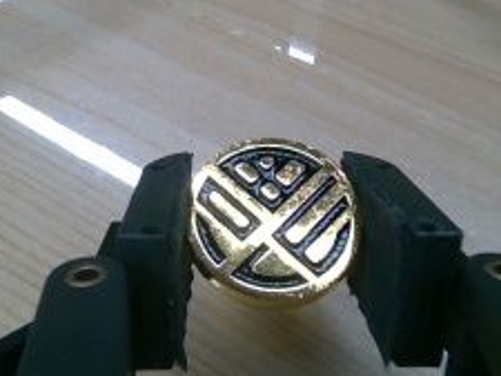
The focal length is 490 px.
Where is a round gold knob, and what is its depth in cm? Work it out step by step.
Pixel: (270, 223)
Edge pixels: (271, 306), (279, 141)
Span in pixels = √((279 - 271)² + (306 - 141)²) = 165 px
True span ≈ 3.1 cm
Distance from the camera = focal length · true span / span in pixels = 490 · 3.1 / 165 = 9.2 cm
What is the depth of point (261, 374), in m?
0.12
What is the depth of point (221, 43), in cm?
17.0
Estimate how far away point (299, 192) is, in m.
0.09
